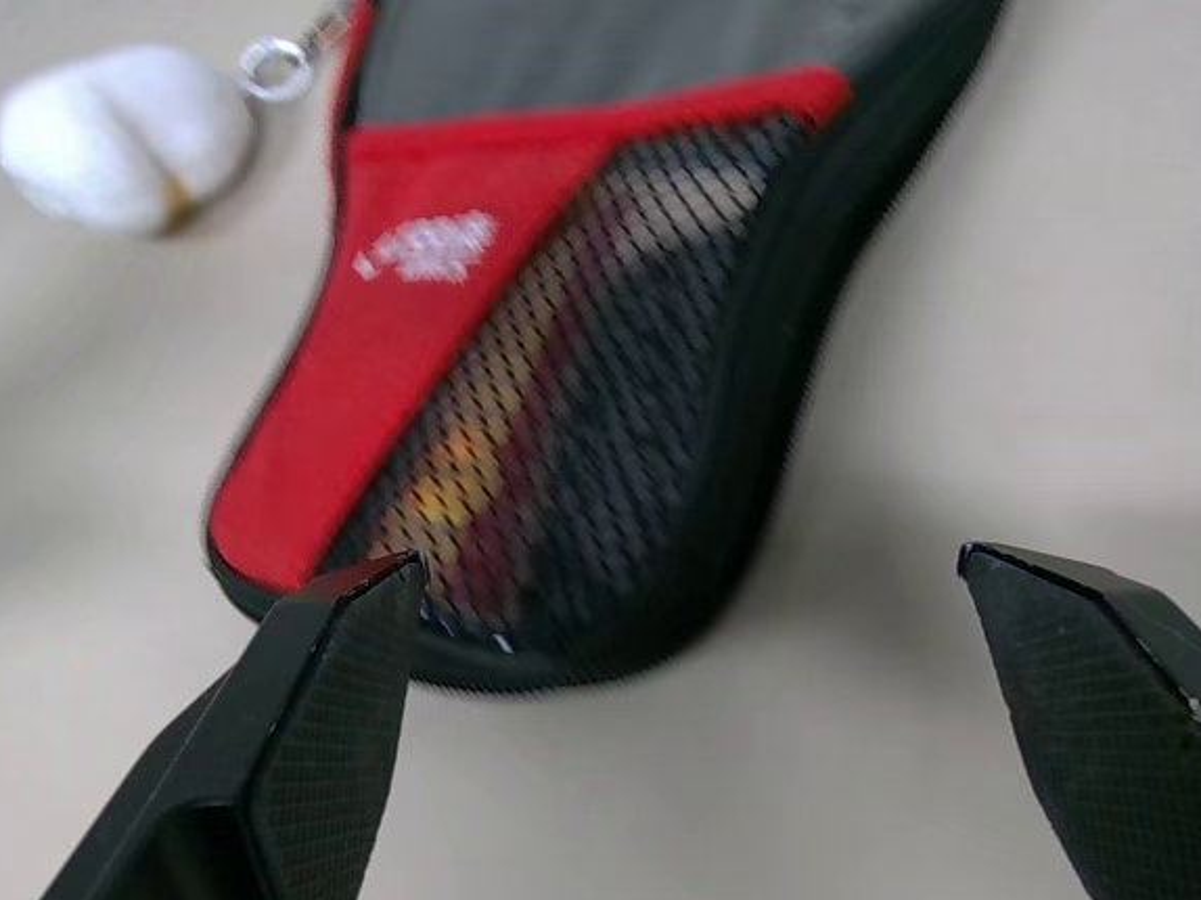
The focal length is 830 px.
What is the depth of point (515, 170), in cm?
18.0
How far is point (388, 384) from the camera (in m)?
0.17
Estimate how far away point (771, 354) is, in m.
0.15
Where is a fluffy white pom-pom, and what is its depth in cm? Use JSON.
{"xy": [124, 137], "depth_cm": 22.5}
